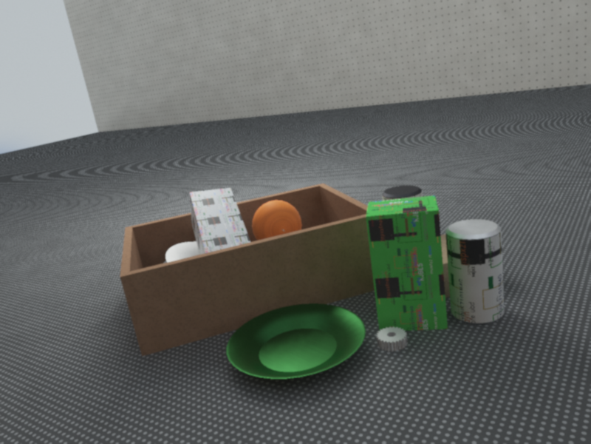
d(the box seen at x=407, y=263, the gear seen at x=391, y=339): 9.4 centimeters
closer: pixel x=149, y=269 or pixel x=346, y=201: pixel x=149, y=269
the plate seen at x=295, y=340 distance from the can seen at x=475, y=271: 24.5 centimeters
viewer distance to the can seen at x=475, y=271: 61.6 centimeters
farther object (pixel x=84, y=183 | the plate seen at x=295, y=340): pixel x=84, y=183
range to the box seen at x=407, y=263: 62.5 centimeters
